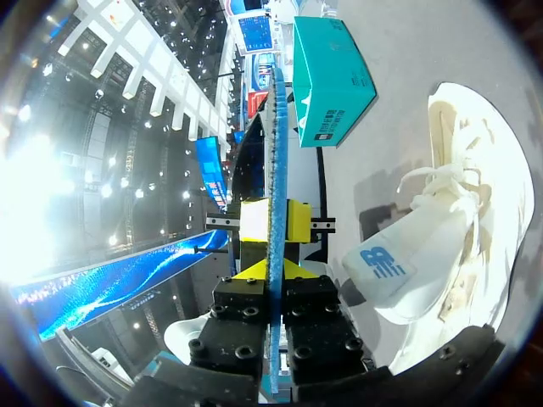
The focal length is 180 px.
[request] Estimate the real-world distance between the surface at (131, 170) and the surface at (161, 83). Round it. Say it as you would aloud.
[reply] two hundred ninety-eight centimetres
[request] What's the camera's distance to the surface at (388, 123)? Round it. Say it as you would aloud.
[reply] twenty-seven centimetres
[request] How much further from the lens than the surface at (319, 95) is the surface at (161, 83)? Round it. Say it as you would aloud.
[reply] three hundred eighty-three centimetres
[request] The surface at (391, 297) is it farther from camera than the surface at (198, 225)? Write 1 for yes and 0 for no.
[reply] 0
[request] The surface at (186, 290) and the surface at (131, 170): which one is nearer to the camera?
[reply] the surface at (131, 170)
